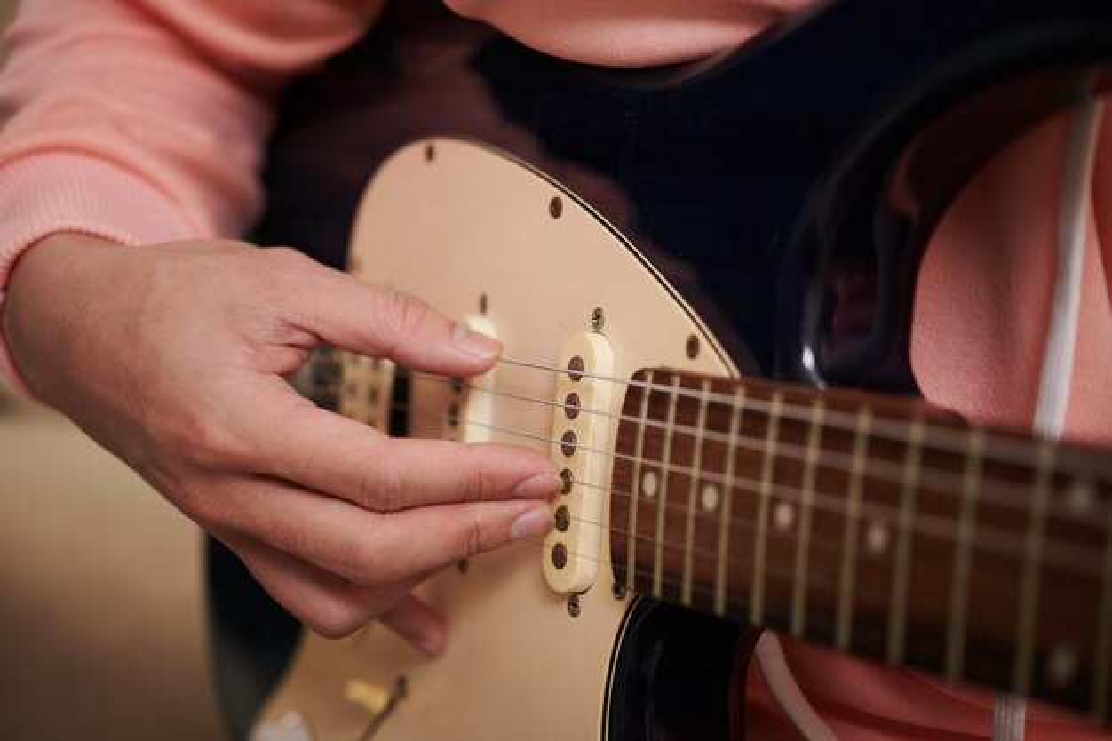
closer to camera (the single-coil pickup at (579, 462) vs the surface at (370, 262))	The single-coil pickup at (579, 462).
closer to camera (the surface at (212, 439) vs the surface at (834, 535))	The surface at (834, 535).
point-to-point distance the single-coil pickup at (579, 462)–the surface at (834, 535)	86 mm.
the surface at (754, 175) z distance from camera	385 mm.
